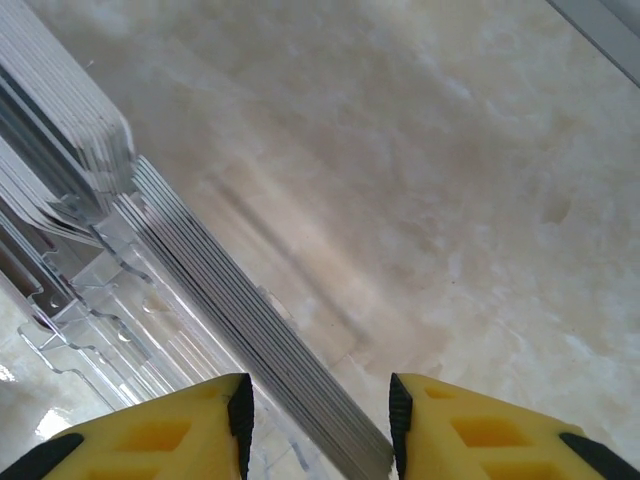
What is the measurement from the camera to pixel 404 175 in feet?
0.679

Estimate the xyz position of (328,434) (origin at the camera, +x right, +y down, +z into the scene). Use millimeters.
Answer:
(2, 43, 89)

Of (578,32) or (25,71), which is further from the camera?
(578,32)

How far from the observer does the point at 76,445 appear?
0.198ft

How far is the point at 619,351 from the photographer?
21.5 centimetres

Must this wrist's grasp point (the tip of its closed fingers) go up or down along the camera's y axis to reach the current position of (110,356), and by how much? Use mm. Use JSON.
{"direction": "down", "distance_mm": 20}

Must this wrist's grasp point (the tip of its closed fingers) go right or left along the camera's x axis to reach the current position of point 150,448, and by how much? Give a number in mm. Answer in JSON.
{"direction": "left", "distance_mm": 32}

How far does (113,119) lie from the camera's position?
0.080 metres

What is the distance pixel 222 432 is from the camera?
2.69 inches

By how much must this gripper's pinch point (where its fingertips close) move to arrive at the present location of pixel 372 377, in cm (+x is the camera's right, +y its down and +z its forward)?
(2.7, 3.4, 11.2)

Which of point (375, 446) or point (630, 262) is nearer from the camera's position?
point (375, 446)

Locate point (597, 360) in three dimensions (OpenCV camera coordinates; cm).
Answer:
(15.2, 6.4, 21.4)

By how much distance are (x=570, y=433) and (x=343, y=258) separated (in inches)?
5.77

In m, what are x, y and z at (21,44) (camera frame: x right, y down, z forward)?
(-0.061, -0.041, 0.079)

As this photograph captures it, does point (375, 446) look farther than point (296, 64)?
No

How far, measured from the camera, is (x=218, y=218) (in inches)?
7.90

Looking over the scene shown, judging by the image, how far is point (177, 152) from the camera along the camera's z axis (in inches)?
7.84

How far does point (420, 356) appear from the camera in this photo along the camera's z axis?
0.207m

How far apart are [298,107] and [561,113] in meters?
0.143

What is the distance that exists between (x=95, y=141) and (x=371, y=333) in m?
0.161

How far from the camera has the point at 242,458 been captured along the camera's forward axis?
0.273ft

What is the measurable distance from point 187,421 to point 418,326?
0.158 meters

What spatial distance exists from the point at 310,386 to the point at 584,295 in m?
0.192

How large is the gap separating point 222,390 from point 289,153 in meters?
0.145

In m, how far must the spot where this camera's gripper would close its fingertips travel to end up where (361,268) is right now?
0.116
